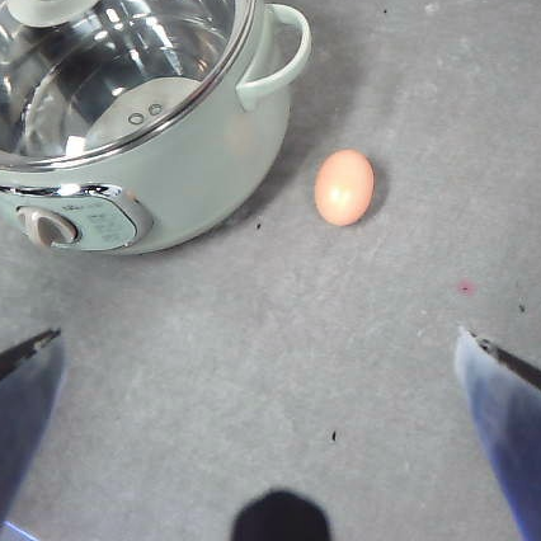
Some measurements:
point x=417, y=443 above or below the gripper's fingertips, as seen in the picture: below
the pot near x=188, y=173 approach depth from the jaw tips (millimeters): 238
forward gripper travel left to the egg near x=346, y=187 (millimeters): 274
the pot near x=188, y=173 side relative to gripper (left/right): left
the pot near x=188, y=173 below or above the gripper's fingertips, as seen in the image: above
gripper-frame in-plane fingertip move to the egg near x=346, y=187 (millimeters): right by 51; down by 43
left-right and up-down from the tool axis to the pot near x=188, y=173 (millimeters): left by 54; down by 23
